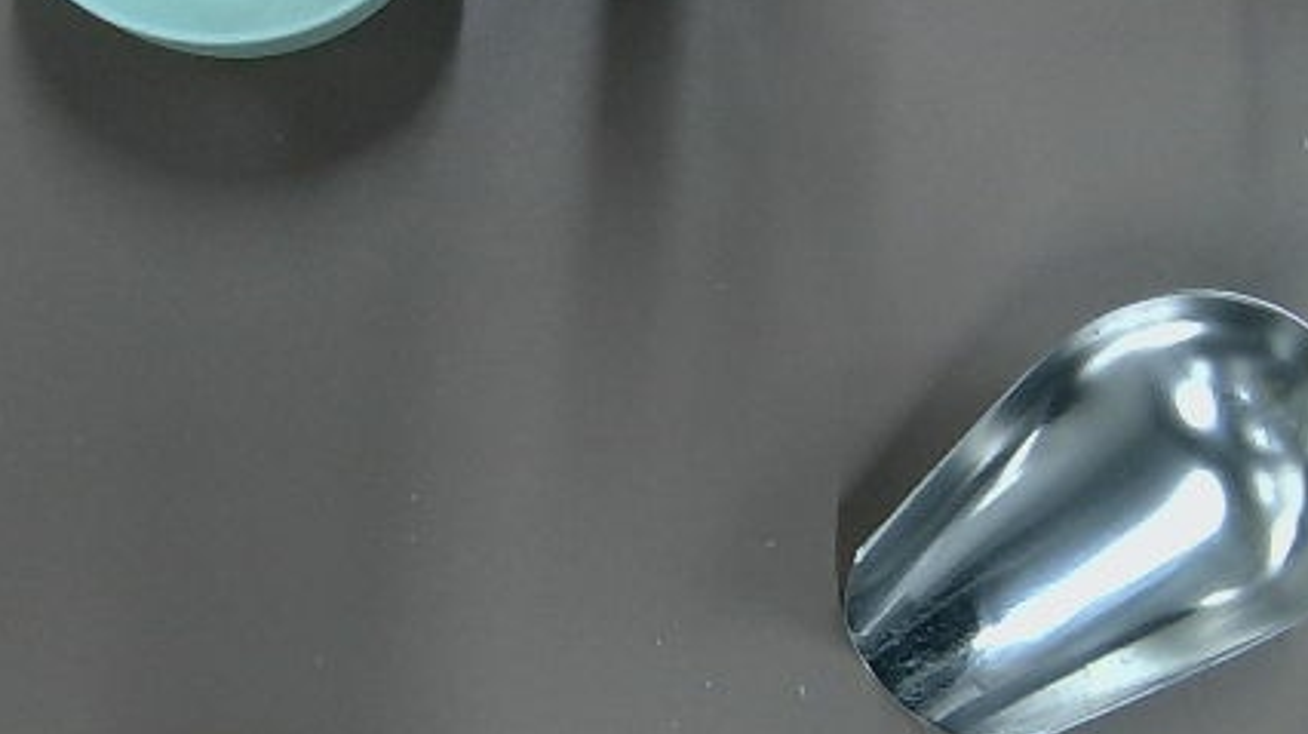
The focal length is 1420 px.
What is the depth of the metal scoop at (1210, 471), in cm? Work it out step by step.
Real size: about 9.6 cm
Edge pixels: (1133, 305), (1284, 628)
Size in pixels = sqrt((1284 - 1133)^2 + (628 - 305)^2) = 357 px
Depth = focal length * real size / size in pixels = 1420 * 9.6 / 357 = 38.2 cm
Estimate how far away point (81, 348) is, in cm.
42.1
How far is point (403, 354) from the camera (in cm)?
42.2
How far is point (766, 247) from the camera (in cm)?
42.7
